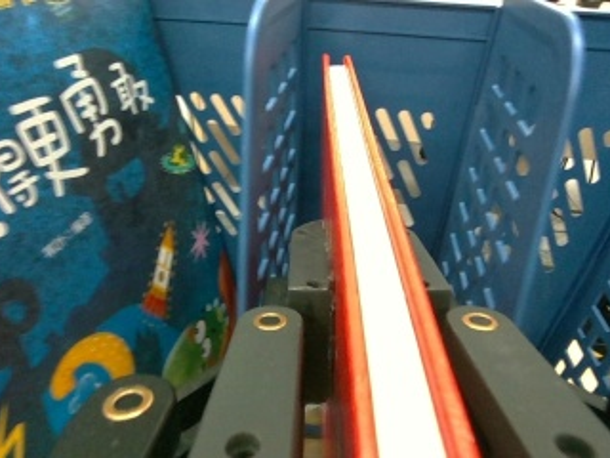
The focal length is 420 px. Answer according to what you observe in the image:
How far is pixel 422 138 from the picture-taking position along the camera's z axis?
0.655ft

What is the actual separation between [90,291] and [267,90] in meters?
0.093

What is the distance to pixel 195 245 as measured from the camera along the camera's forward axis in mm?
220

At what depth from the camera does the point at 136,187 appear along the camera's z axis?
172 millimetres

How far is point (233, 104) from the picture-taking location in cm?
20.6

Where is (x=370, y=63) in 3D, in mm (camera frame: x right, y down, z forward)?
(29, -73, 183)

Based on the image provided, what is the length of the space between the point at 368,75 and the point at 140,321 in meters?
0.147

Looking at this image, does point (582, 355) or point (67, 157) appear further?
point (582, 355)

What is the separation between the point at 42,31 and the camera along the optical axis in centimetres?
12.8

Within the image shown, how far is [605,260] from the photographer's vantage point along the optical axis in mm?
208

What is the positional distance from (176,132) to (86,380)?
115 millimetres

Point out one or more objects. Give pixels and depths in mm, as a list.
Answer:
- dark blue book cover (33, 218): 125 mm

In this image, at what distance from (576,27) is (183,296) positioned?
18.8 centimetres

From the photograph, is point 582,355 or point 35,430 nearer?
point 35,430

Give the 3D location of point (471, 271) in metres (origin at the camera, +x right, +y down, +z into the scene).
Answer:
(0.068, 0.017, 0.166)

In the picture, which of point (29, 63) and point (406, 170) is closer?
point (29, 63)

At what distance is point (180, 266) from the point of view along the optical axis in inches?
8.13

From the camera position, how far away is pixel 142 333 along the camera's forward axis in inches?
6.94
